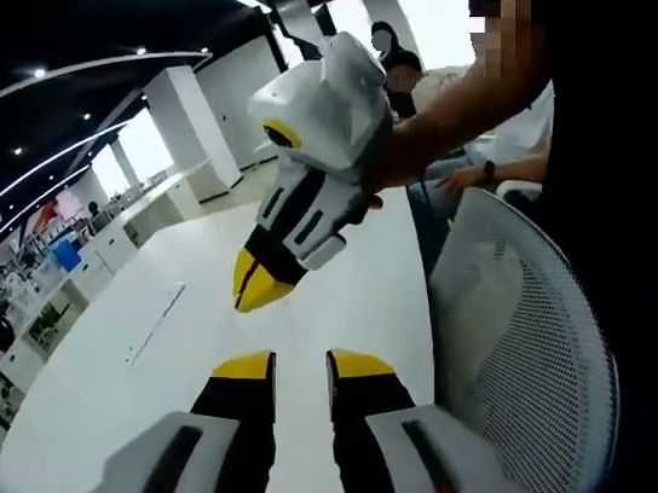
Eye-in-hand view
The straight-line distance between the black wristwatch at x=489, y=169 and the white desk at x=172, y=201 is 117.0 in.
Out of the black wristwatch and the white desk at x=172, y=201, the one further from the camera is the white desk.
